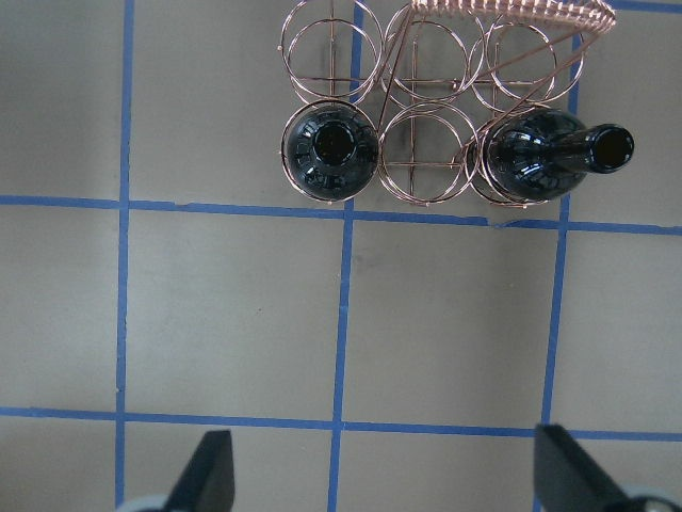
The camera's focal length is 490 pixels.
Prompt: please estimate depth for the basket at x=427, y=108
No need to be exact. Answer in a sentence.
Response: Looking through the camera, the basket at x=427, y=108 is about 53 cm away.

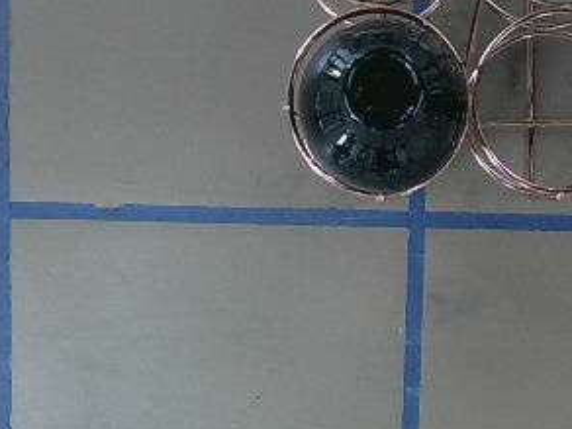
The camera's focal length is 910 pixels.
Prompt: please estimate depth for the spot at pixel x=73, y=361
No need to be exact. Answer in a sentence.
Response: Looking through the camera, the spot at pixel x=73, y=361 is about 56 cm away.

